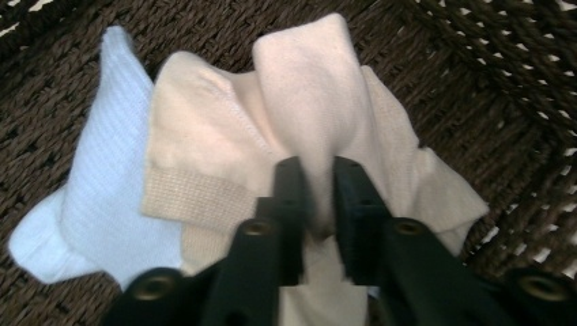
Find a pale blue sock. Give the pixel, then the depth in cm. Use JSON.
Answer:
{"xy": [102, 197], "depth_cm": 11.9}

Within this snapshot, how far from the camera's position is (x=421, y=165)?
13.5cm

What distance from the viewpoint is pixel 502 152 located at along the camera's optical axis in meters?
0.16

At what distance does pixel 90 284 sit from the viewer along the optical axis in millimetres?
146

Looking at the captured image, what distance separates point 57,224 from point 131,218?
4.2 centimetres

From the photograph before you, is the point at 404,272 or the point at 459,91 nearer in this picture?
the point at 404,272

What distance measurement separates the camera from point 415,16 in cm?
16.4

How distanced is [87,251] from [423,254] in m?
0.13

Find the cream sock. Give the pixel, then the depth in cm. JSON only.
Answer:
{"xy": [300, 88], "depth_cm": 9.3}

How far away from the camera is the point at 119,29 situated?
0.12m

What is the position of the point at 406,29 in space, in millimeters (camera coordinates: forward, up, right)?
(164, 75, 66)

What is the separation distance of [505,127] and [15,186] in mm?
260

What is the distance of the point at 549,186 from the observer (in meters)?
0.14

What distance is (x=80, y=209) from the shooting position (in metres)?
0.12

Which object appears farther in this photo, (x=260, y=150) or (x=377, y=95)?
(x=377, y=95)

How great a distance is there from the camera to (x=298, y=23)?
0.16m

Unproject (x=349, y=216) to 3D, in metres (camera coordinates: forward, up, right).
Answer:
(0.074, -0.013, 0.015)

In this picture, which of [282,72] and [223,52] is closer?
[282,72]

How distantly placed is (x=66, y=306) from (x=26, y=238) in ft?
0.13
